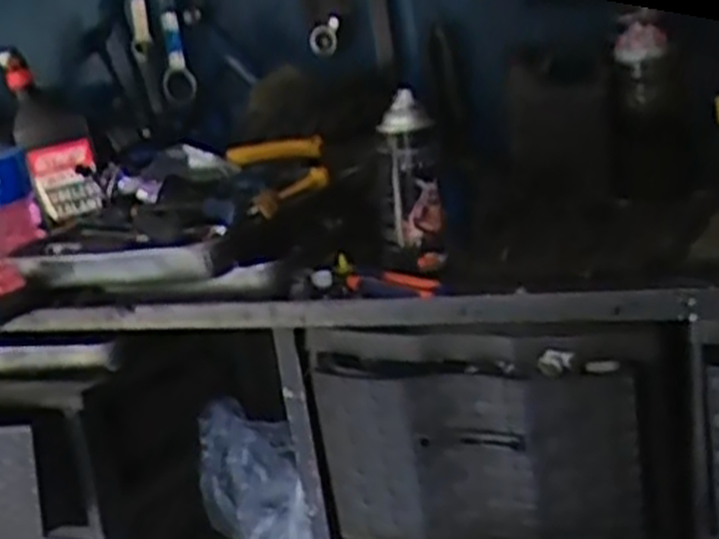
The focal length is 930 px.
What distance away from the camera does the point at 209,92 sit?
4.285ft

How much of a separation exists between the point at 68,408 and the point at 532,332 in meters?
0.54

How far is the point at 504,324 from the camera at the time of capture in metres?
0.82

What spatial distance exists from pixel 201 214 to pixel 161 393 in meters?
0.43

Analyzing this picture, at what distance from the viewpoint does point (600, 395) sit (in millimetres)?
794

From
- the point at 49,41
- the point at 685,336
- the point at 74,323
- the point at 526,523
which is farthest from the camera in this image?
the point at 49,41

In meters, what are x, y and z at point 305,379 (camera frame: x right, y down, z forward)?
(-0.053, 0.108, 0.912)

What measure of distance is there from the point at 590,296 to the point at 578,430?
5.08 inches

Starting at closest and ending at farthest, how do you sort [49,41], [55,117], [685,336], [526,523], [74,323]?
[685,336]
[526,523]
[74,323]
[55,117]
[49,41]

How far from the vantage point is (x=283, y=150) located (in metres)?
1.06

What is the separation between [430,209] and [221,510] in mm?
574

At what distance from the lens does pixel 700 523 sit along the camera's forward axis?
813 mm

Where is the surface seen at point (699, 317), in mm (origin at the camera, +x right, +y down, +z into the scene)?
(275, 39, 754)

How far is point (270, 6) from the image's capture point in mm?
1208

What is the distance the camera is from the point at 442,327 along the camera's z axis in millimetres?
837

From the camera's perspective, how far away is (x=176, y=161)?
1.14 m

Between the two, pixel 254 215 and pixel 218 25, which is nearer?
pixel 254 215

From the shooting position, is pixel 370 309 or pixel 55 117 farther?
pixel 55 117

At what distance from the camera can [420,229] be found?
93.5 cm

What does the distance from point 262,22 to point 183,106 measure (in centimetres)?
24.0

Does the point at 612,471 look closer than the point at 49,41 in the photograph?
Yes

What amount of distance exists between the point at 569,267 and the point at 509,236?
19.9 centimetres

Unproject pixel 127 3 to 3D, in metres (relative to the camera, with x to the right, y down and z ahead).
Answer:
(-0.310, -0.356, 1.238)
